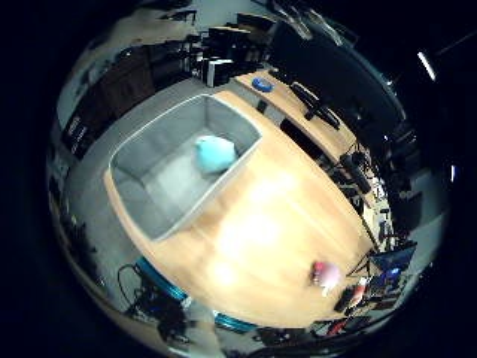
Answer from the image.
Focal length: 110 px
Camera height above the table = 37.0 centimetres
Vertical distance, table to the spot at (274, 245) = 0.0 centimetres
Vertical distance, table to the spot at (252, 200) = 0.0 centimetres
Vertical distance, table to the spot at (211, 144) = 10.5 centimetres
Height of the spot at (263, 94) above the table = 6.7 centimetres
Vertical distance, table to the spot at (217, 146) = 10.4 centimetres
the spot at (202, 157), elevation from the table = 9.0 centimetres
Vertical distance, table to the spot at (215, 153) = 10.0 centimetres
